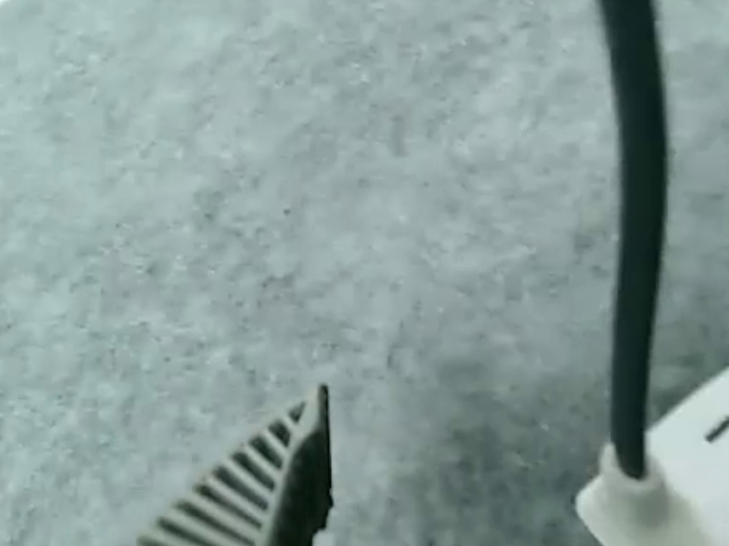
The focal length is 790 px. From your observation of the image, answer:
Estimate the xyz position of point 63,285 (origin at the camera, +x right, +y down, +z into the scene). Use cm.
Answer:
(-8.3, 0.3, 22.2)

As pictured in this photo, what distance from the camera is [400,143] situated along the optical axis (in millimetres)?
200

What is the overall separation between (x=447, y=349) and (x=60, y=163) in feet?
0.433

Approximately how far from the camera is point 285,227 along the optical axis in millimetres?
204

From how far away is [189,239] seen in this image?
213mm

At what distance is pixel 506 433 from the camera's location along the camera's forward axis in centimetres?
17.1

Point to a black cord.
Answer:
(637, 203)

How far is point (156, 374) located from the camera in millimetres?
203

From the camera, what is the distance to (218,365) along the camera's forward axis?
0.648 feet

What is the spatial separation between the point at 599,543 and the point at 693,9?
0.126 m

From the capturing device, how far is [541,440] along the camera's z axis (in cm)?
16.8

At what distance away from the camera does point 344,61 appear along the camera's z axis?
214 mm

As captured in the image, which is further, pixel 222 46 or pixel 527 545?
pixel 222 46

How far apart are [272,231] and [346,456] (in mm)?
61

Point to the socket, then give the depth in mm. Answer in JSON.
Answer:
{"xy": [703, 491], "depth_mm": 152}

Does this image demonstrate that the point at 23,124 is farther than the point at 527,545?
Yes

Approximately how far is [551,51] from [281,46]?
0.248 feet

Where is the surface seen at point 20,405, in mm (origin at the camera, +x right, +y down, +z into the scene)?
(-90, 35, 213)
